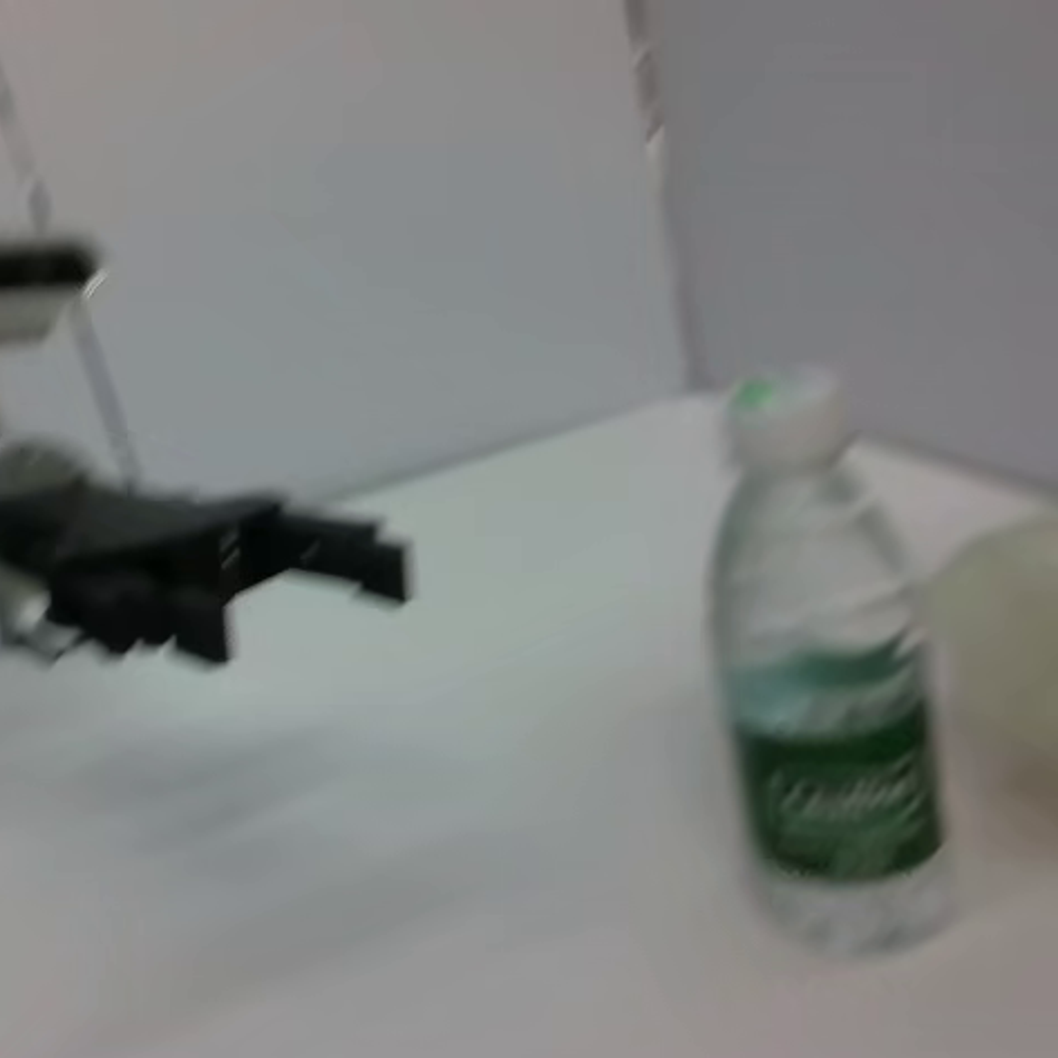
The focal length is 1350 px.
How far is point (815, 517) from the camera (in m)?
0.38
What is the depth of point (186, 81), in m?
0.83
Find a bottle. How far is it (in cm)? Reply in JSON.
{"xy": [822, 669], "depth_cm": 38.0}
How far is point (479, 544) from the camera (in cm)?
79.3
